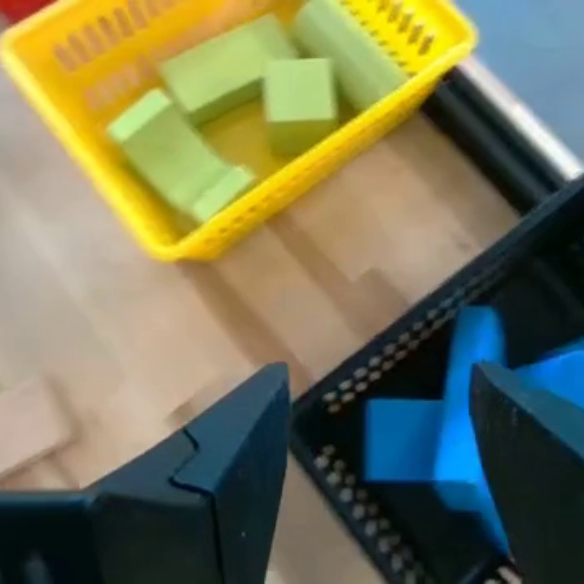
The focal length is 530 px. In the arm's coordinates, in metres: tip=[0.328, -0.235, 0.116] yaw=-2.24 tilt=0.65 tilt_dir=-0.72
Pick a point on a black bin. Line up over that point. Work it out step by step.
Black bin: pixel (579, 274)
Spot straight below the gripper: (348, 417)
Offset right in the image ≈ 0.102 m
Offset up in the image ≈ 0.061 m
Image right, in the arm's axes = (cos(yaw), sin(yaw)) = (cos(-2.24), sin(-2.24)) = (-0.620, -0.784)
Image up, in the arm's axes = (-sin(yaw), cos(yaw)) = (0.784, -0.620)
Move = offset right * image right + offset up * image up = 0.102 * (-0.620, -0.784) + 0.061 * (0.784, -0.620) = (-0.015, -0.118) m
Goal = tip + move = (0.328, -0.235) + (-0.015, -0.118) = (0.313, -0.353) m
Distance to move = sqrt((-0.015)^2 + (-0.118)^2) = 0.119 m
Lined up to begin with (within 0.02 m)? 0.119 >= 0.02, so no
